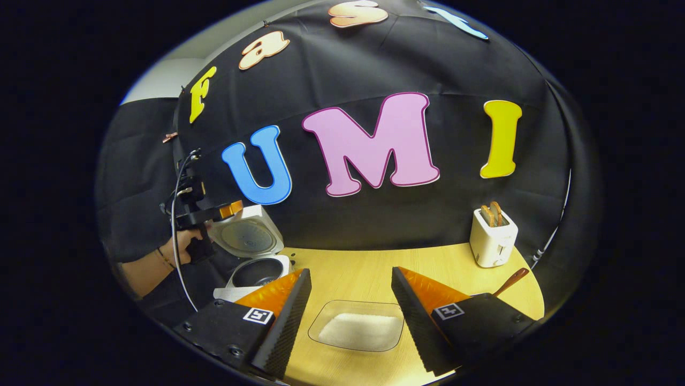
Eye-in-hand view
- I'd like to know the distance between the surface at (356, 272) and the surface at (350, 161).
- 19.2in
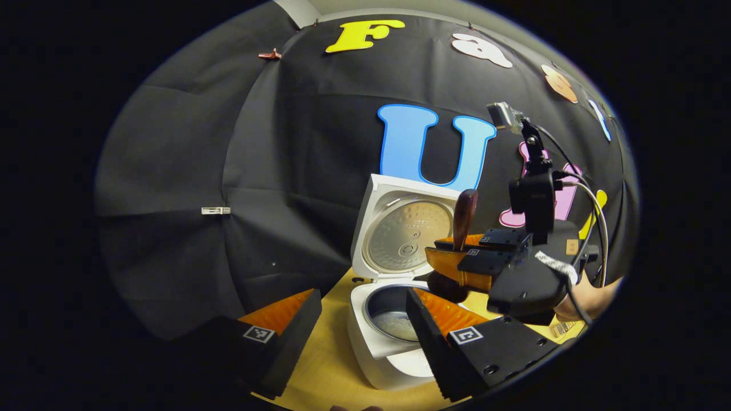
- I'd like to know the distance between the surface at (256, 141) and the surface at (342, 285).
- 24.5in
